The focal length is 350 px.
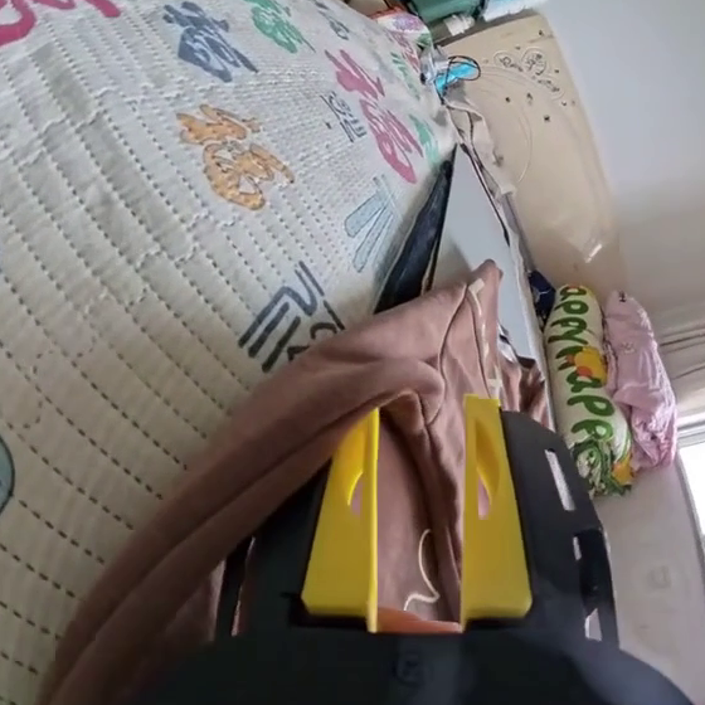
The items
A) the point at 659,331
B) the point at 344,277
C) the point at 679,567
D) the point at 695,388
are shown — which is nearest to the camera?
the point at 344,277

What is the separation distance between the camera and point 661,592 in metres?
1.024

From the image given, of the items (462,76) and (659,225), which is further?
(659,225)

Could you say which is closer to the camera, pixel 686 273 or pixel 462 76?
pixel 462 76

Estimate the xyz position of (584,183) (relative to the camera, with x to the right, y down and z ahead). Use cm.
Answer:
(147.6, -119.1, 188.9)

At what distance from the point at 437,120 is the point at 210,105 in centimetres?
106.2

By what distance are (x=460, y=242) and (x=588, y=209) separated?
6.944 ft

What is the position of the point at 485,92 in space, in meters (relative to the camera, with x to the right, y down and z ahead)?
(0.699, -1.583, 1.710)

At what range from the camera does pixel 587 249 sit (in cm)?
215.1

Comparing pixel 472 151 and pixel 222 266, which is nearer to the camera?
pixel 222 266

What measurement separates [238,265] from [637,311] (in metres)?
2.318

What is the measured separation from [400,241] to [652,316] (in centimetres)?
289.4

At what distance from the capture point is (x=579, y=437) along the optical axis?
1355mm

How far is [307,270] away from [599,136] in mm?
2526

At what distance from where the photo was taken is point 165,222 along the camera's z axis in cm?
16.9

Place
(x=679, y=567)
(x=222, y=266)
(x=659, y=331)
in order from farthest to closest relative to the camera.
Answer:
(x=659, y=331), (x=679, y=567), (x=222, y=266)

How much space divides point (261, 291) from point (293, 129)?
0.186 meters

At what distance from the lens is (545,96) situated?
1642mm

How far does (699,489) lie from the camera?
4.685ft

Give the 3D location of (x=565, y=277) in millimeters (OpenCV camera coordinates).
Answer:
(1564, -604, 2308)

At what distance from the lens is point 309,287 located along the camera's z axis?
24.1 centimetres

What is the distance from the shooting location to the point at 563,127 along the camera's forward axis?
1.724 m

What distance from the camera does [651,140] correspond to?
1.545 meters
